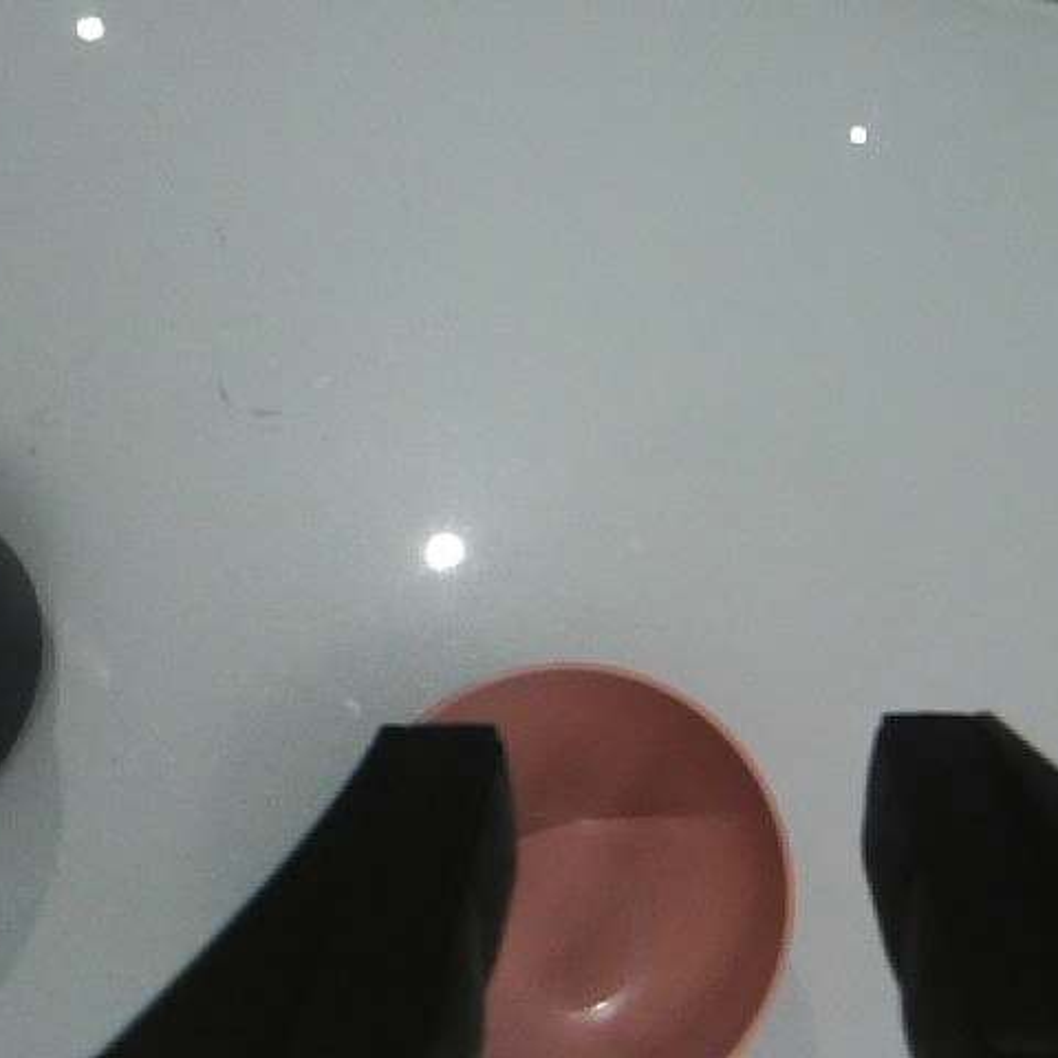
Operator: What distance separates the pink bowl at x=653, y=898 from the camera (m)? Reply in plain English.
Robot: It's 0.351 meters away.
